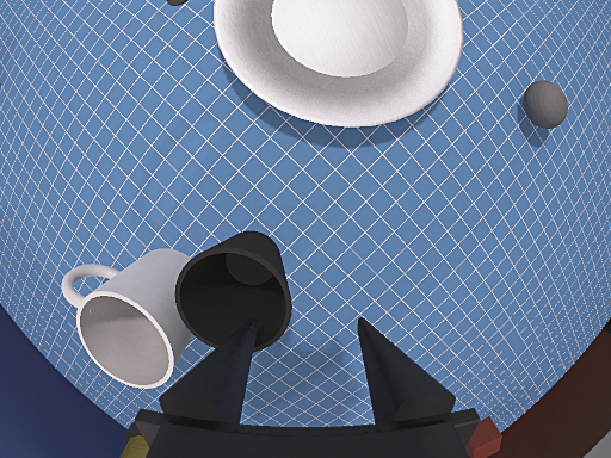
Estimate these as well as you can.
In this image, the depth of the block near (485, 439) is roughly 259mm.
The mug near (124, 326) sits 199mm from the camera.
A straight line from the block near (485, 439) to the mug near (124, 326) would be 413mm long.
From the plate near (343, 55) to the cup near (235, 290) it is 192mm.
The depth at point (457, 175) is 219mm.
As the crow flies, point (368, 56) to the ball near (545, 104) is 149mm.
